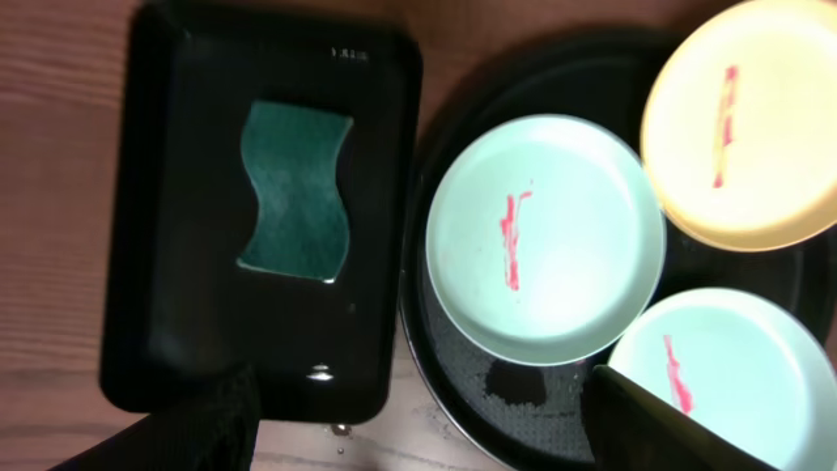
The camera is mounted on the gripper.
1. Which direction, right or left, do you sweep the green sponge to get it closer to the gripper, as the camera sees it?
Right.
2. Turned upside down, would this picture show the green sponge on the gripper's right?
Yes.
